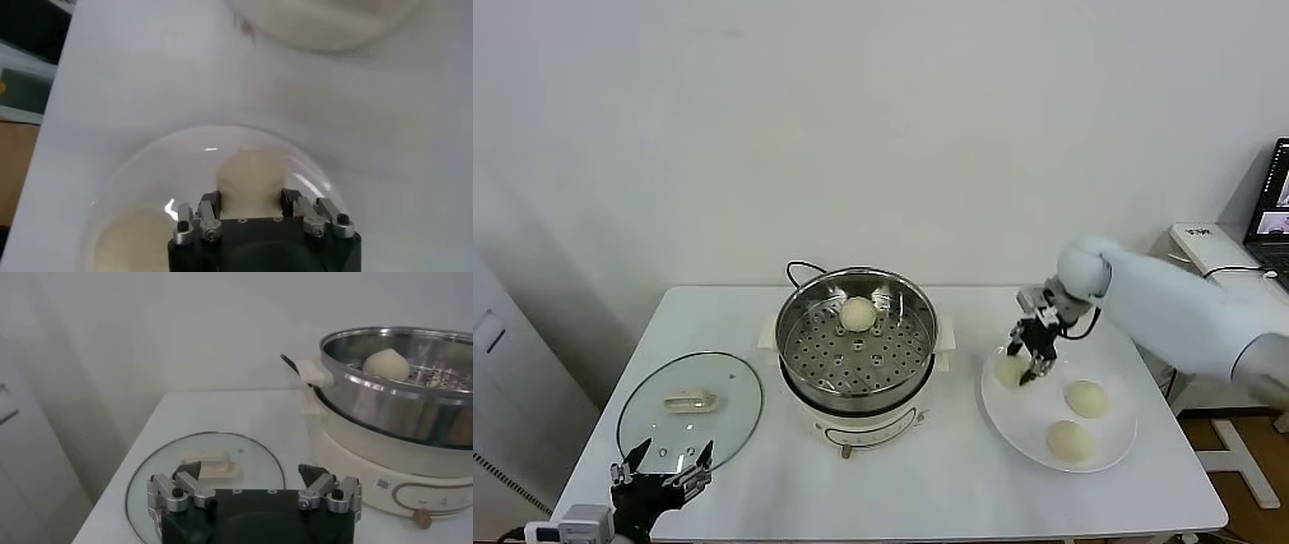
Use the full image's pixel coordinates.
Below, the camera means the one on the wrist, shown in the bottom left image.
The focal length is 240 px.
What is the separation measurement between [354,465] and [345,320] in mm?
421

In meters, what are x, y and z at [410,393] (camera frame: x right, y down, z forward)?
(0.206, -0.018, 0.287)

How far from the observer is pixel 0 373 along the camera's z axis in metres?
0.54

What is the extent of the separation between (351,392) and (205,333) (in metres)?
0.45

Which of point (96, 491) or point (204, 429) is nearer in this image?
point (204, 429)

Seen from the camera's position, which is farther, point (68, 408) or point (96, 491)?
point (96, 491)

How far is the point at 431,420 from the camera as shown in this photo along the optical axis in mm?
289

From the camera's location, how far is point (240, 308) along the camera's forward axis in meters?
0.63

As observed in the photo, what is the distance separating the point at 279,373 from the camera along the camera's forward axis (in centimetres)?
72.1

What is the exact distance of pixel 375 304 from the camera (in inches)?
24.11

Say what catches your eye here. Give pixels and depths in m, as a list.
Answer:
- steamer [399, 398]: 0.296 m

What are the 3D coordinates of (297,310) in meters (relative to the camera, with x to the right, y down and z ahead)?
(0.157, -0.254, 0.628)

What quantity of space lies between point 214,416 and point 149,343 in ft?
0.93

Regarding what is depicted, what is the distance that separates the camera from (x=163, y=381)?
2.422 feet

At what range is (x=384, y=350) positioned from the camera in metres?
0.44

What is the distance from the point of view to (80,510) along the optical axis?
0.75 meters

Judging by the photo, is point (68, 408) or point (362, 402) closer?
point (362, 402)

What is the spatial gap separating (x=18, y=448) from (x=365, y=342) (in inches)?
31.89
